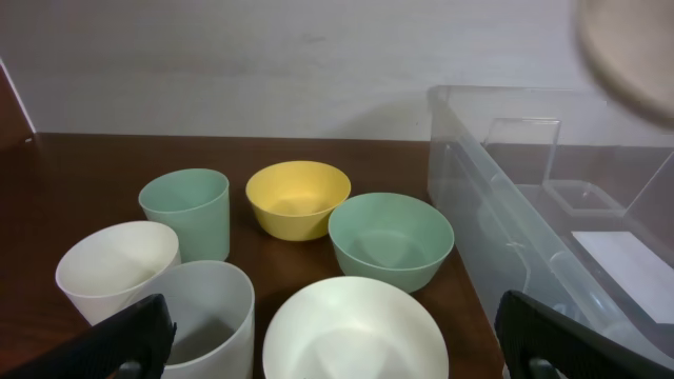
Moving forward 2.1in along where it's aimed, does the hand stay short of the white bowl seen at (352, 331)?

Yes.

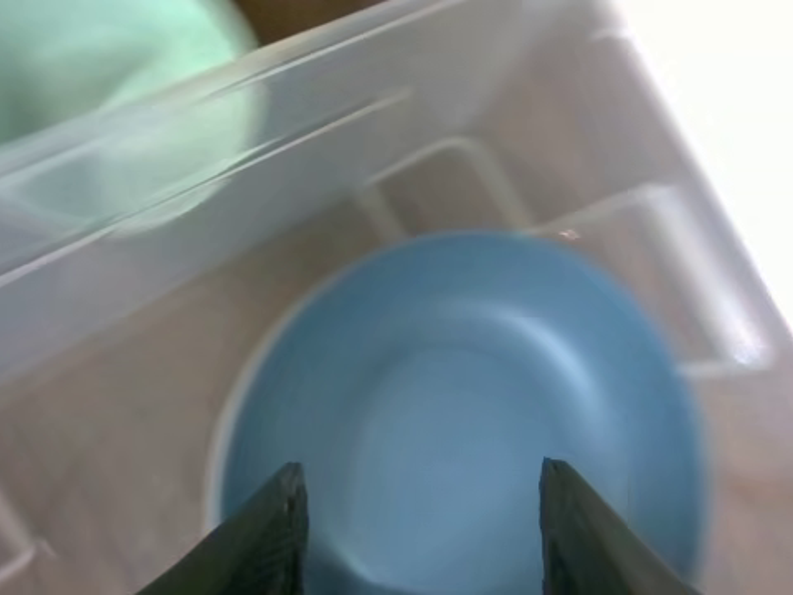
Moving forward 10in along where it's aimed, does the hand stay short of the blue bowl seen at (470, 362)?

No.

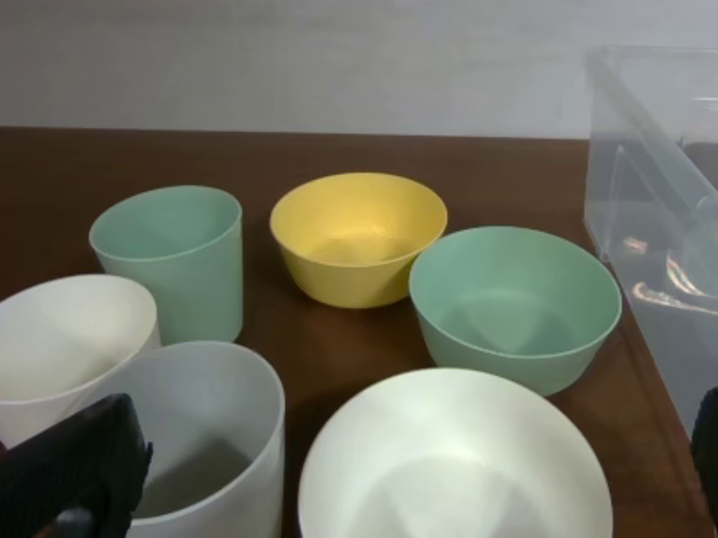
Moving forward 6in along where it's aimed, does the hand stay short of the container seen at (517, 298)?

Yes.

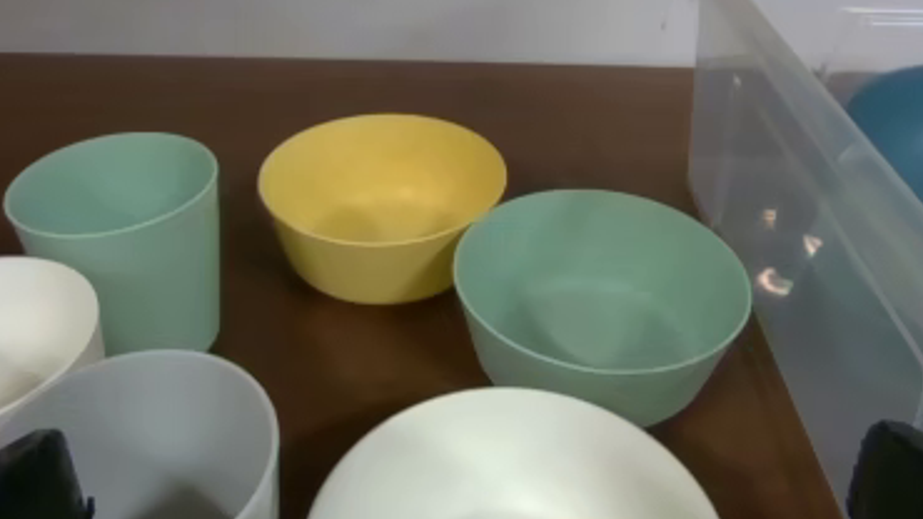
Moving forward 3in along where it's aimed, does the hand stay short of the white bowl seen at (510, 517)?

Yes.

